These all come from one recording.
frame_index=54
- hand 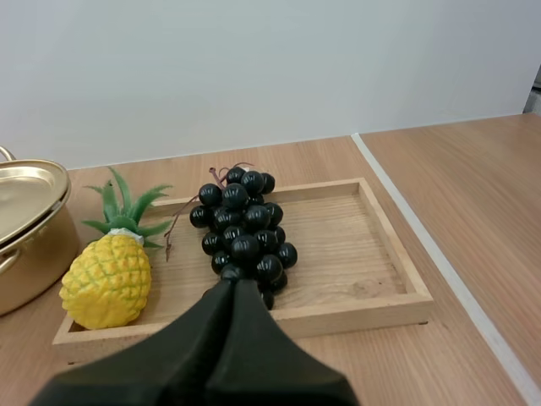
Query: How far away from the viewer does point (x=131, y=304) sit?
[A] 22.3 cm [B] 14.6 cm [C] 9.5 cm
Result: [A] 22.3 cm
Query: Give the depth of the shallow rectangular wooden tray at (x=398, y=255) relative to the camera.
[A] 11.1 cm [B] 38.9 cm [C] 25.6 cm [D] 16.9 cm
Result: [C] 25.6 cm
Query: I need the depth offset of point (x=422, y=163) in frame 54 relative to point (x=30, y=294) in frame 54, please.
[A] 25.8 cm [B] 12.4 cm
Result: [B] 12.4 cm
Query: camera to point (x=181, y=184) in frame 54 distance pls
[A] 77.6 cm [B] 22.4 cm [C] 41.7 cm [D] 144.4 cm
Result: [C] 41.7 cm
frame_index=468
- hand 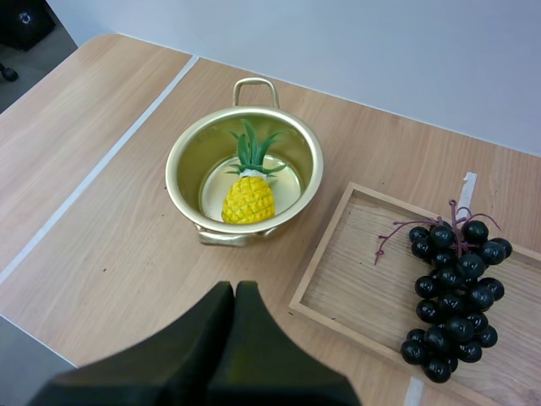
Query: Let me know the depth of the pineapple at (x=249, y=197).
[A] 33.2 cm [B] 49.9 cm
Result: [A] 33.2 cm
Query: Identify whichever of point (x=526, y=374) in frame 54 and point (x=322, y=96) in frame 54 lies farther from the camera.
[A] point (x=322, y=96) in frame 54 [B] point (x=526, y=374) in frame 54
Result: [A] point (x=322, y=96) in frame 54
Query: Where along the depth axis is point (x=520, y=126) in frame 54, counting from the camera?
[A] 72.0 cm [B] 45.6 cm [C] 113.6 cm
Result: [B] 45.6 cm
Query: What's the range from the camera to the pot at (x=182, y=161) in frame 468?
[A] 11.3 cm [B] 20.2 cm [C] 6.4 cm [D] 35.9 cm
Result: [D] 35.9 cm
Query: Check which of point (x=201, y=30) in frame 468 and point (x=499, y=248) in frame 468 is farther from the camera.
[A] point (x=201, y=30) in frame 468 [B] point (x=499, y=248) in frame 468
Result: [A] point (x=201, y=30) in frame 468
